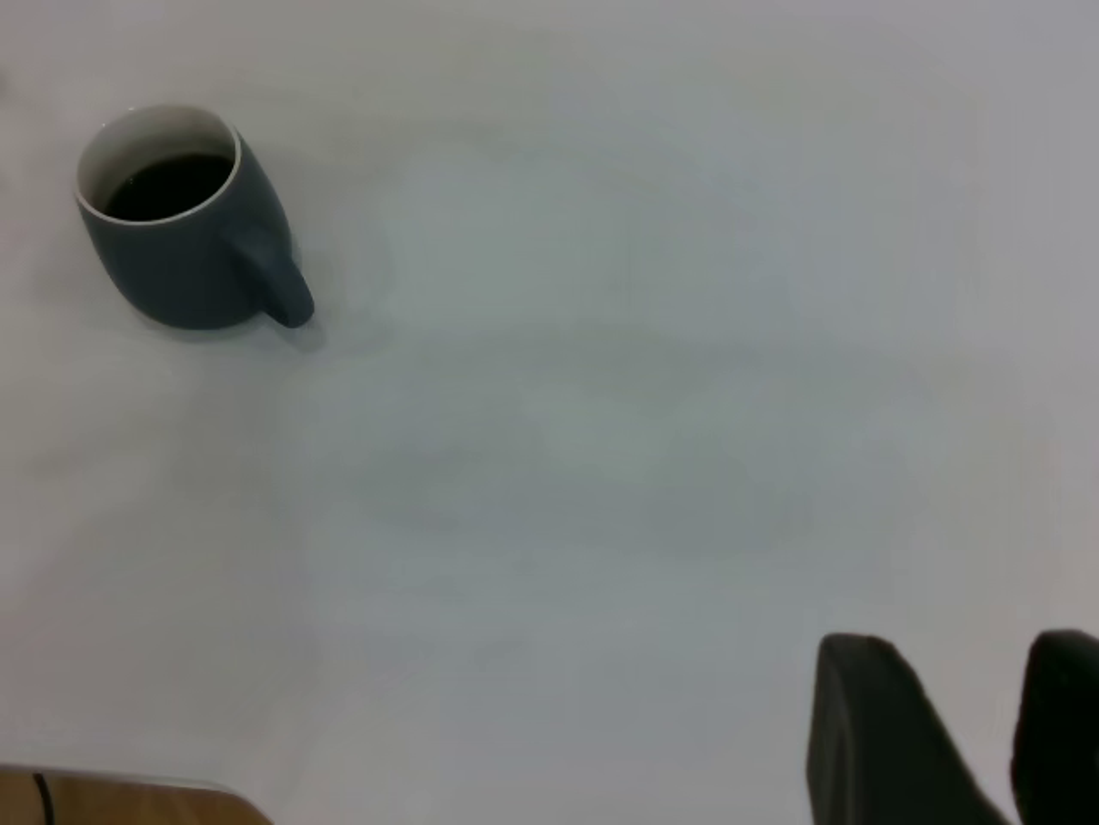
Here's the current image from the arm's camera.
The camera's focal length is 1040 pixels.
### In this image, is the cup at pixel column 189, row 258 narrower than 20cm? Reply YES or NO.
YES

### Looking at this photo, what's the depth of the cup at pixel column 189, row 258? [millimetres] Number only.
529

